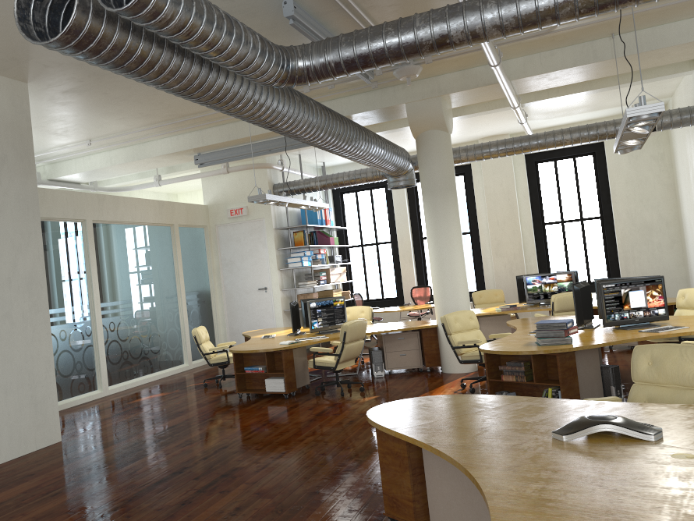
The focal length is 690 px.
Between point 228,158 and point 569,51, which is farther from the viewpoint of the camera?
point 228,158

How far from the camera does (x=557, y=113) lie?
15.3m

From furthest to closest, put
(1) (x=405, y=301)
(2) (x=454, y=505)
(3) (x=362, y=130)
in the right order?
(1) (x=405, y=301)
(3) (x=362, y=130)
(2) (x=454, y=505)

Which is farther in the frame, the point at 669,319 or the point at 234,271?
the point at 234,271

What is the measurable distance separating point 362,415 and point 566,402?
3858 mm

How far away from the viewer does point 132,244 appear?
12.5 meters

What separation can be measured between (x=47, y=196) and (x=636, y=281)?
810cm

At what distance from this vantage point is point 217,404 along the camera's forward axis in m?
9.73

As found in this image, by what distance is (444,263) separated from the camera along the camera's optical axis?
36.4ft

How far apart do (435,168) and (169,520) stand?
292 inches

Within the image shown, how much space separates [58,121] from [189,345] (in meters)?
5.81

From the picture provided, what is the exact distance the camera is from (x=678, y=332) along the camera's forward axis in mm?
8026

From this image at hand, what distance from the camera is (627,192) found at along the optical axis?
1665cm

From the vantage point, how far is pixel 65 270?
10616 mm

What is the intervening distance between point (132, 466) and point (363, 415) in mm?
2912

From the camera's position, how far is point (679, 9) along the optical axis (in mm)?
9442

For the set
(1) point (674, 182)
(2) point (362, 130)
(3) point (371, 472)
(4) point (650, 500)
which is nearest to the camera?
(4) point (650, 500)

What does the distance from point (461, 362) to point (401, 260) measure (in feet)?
28.5

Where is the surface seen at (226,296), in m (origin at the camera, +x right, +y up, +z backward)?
(-2.68, -0.82, -15.43)

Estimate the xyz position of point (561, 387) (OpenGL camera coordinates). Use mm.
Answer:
(2066, -1256, -7495)

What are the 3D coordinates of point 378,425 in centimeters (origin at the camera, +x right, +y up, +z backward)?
(19, -104, -453)

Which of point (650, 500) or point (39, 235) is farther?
point (39, 235)

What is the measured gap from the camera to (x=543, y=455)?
11.9 feet
